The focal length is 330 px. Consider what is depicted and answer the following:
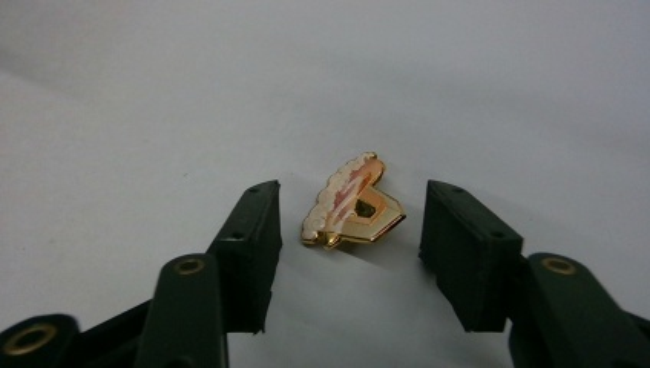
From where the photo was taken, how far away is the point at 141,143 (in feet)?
0.42

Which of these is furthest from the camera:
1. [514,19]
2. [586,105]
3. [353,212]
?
[514,19]

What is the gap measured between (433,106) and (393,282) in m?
0.07

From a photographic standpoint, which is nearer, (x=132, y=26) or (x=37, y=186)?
(x=37, y=186)

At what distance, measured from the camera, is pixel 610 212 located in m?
0.11

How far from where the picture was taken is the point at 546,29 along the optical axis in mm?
148

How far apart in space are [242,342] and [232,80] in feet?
0.33

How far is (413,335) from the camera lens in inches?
3.87

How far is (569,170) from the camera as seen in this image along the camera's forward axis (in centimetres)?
11.9

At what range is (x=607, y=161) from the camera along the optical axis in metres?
0.12

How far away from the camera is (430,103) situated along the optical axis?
13.3cm

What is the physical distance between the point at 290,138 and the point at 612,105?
12.7cm

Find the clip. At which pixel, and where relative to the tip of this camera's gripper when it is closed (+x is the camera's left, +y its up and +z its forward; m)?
[353, 203], offset (0.000, 0.000, -0.005)

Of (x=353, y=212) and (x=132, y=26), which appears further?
(x=132, y=26)

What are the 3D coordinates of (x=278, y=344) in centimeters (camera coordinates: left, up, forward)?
(1.4, -4.8, 9.8)

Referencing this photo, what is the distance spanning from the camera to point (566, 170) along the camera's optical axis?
0.390 ft

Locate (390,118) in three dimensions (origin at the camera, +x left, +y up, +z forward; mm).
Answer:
(-26, 25, 131)

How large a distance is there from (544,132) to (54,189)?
0.607 feet
